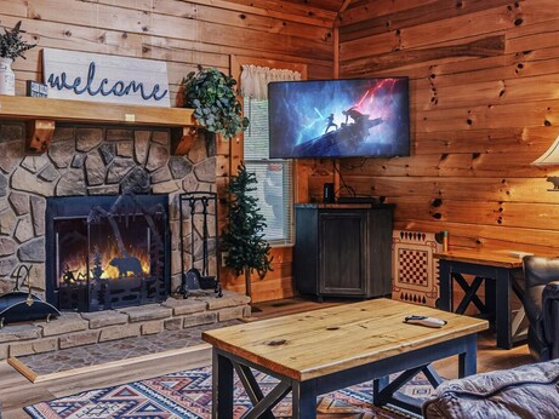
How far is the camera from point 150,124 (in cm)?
458

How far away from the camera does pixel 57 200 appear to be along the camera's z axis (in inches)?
171

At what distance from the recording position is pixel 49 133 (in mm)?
4079

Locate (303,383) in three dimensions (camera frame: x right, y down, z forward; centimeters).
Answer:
(9, 63, 223)

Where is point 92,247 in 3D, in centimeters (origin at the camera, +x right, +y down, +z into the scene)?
(-139, 28, 447)

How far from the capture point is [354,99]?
5.50 meters

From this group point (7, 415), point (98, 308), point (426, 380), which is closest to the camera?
point (7, 415)

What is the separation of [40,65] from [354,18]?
3.11 metres

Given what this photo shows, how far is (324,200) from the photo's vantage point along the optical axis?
5.77m

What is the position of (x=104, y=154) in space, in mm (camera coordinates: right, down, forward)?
(-1317, -416, 4540)

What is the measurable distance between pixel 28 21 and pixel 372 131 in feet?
9.70

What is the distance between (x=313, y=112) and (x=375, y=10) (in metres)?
1.22

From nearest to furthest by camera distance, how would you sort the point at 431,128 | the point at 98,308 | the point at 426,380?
the point at 426,380, the point at 98,308, the point at 431,128

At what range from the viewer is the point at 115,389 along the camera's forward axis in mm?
3301

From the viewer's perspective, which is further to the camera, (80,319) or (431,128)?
(431,128)

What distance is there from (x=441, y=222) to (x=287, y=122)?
5.21ft

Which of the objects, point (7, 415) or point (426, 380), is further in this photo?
point (426, 380)

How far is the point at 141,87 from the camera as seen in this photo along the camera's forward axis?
471cm

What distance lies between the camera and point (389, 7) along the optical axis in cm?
569

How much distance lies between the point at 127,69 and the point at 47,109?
0.89 meters

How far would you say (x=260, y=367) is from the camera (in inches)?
92.8

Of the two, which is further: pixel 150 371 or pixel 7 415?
pixel 150 371

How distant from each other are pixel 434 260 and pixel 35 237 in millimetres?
3273
